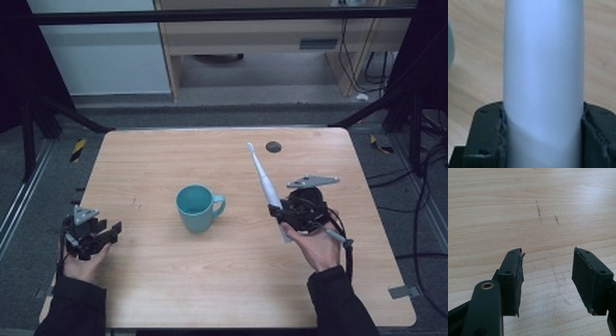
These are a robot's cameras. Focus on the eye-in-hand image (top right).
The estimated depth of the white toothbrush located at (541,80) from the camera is 3.6 inches.
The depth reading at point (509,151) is 3.7 inches.
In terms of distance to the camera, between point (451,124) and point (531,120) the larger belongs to point (451,124).
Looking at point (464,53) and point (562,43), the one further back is point (464,53).
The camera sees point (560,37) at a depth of 3.6 inches.
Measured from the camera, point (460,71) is 11.5 inches away.
